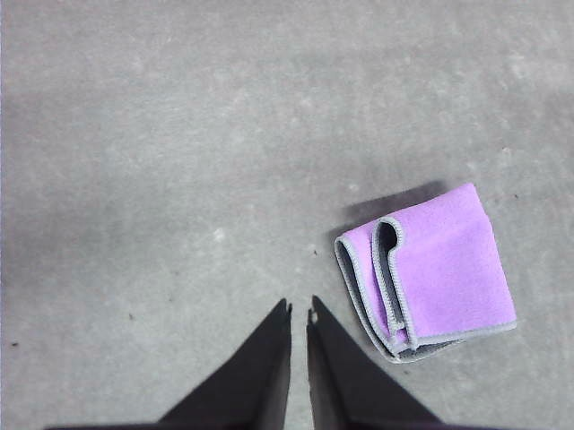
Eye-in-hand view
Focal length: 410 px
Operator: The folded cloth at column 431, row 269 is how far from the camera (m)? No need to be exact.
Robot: 0.36 m
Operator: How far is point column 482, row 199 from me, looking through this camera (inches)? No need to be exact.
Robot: 16 in
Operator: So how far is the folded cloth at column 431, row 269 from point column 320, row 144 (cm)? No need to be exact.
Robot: 15 cm
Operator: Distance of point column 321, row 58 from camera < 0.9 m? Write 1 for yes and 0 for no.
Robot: 1
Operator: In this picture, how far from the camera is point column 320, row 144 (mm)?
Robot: 369 mm
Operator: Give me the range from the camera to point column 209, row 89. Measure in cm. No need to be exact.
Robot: 35 cm
